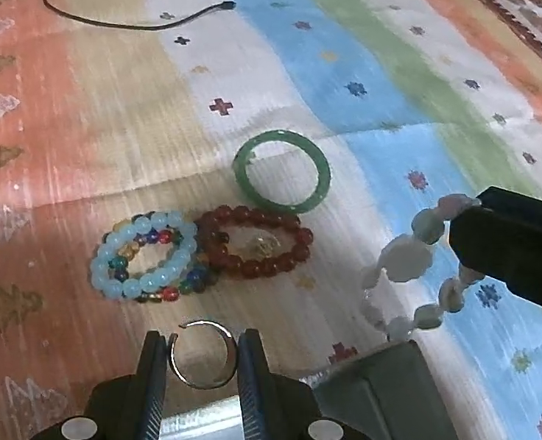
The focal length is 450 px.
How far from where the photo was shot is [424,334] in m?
0.295

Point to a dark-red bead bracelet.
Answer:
[256, 241]

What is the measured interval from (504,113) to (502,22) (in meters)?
0.335

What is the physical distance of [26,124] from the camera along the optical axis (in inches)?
13.04

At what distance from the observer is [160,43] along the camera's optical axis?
0.425 metres

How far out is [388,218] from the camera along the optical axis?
0.350 m

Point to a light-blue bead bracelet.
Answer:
(145,255)

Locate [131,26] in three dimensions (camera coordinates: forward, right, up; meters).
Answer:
(0.435, -0.142, 0.209)

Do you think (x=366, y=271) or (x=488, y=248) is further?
(x=366, y=271)

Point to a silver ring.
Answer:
(202,353)

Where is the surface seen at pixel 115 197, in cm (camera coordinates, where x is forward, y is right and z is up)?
(31.1, -11.1, 1.7)

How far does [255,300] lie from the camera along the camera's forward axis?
290 millimetres

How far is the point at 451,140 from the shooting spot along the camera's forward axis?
42.8 centimetres

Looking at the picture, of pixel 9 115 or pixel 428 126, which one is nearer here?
pixel 9 115

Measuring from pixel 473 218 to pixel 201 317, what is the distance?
0.638ft

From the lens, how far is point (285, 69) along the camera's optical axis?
434mm

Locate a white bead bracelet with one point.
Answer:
[410, 265]

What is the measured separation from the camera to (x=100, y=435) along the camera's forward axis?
0.071 meters

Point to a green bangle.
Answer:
(282,170)

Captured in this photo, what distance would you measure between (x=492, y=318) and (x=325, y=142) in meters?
0.199

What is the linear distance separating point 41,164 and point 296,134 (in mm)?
209

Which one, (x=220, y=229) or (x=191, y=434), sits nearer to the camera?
(x=191, y=434)

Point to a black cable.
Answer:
(118, 26)
